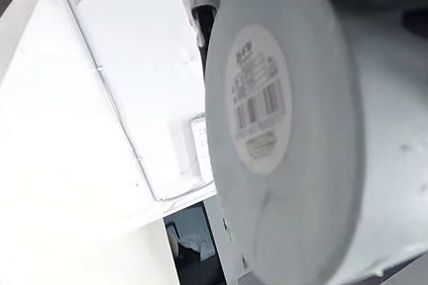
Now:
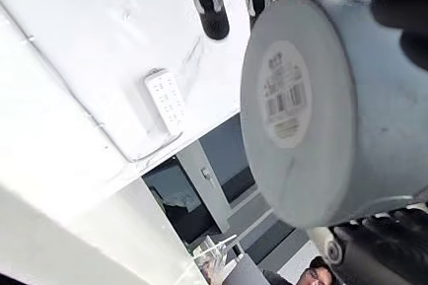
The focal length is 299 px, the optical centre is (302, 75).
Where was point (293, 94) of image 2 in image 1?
moved
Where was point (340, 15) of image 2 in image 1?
moved
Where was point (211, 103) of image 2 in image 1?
hidden
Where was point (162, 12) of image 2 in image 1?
hidden
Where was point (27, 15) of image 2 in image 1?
[102, 47]
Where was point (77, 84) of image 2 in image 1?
[129, 116]
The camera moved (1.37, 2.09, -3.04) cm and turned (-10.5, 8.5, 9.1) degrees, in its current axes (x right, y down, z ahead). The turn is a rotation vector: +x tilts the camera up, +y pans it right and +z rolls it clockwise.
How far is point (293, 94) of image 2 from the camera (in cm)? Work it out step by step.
Same point in image 1: it moved, so can't triangulate
Depth ≈ 10.9 cm
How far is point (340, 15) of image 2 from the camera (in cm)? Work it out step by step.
Same point in image 1: it moved, so can't triangulate
Depth ≈ 9.5 cm
